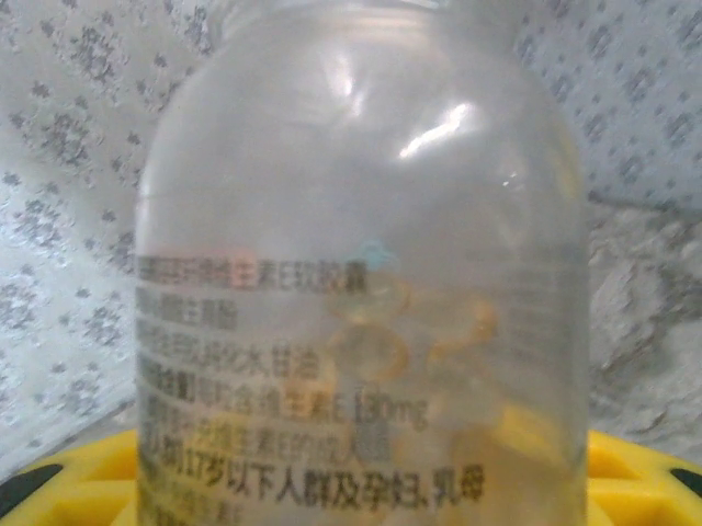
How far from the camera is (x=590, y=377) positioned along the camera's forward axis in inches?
15.71

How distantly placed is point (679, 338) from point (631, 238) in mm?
202

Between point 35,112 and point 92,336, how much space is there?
0.779 feet

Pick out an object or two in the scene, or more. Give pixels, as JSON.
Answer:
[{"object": "clear bottle", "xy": [362, 274]}]

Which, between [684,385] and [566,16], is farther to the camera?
[566,16]

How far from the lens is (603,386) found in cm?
38.7

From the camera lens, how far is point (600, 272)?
0.530 m

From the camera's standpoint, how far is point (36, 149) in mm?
407

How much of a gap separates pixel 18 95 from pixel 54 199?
0.318 ft

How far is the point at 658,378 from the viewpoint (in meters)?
0.381

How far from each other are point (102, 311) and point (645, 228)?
0.701 meters

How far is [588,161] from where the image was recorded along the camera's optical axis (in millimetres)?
725

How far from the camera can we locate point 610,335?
43.7 centimetres

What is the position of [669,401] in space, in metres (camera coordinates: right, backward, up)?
(0.265, -0.360, -0.117)

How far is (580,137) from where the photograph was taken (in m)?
0.715

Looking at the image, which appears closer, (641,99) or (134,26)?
(134,26)

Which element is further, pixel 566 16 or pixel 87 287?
pixel 566 16

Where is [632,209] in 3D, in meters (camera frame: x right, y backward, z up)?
(0.415, -0.641, 0.081)
